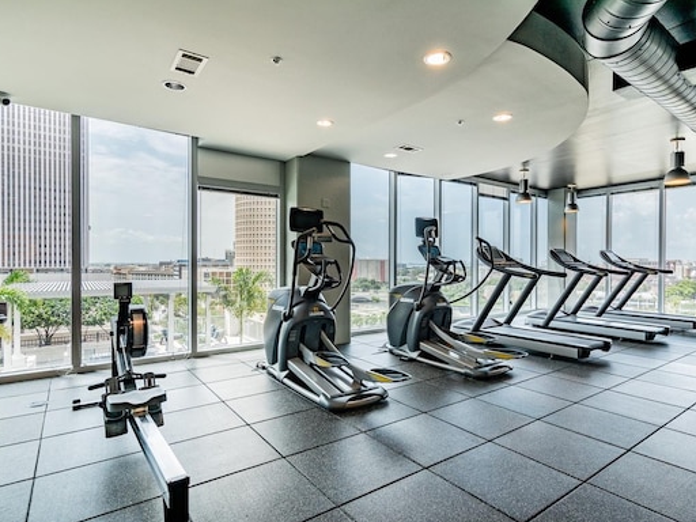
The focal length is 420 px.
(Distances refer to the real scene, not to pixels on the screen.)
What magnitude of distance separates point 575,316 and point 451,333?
397cm

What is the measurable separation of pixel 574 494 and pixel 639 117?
488 centimetres

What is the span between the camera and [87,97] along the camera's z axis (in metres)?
3.95

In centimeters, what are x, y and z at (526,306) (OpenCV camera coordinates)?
(462, 118, 1078)

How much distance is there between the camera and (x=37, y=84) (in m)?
3.70

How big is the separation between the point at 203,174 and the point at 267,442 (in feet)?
13.2

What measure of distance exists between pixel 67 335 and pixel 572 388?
223 inches

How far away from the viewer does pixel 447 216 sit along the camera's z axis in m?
8.90

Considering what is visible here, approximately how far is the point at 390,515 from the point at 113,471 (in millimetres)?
1775

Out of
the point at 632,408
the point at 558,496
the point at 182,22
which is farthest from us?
the point at 632,408

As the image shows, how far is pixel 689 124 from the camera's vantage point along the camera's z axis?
434cm

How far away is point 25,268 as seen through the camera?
4.81 metres

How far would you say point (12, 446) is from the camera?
3.09 m

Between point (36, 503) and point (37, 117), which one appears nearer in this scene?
point (36, 503)

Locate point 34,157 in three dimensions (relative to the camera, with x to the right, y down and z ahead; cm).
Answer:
(-350, -116, 486)

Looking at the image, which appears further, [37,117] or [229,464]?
[37,117]

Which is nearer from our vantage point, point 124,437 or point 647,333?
point 124,437

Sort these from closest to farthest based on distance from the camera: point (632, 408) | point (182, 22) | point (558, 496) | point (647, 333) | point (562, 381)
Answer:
point (558, 496) → point (182, 22) → point (632, 408) → point (562, 381) → point (647, 333)

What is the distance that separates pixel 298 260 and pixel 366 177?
361cm

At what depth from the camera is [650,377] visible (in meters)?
4.70

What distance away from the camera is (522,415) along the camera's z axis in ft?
11.7

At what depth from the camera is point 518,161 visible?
6.51m

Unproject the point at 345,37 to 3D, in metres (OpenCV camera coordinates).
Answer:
(-0.01, -1.49, 2.85)
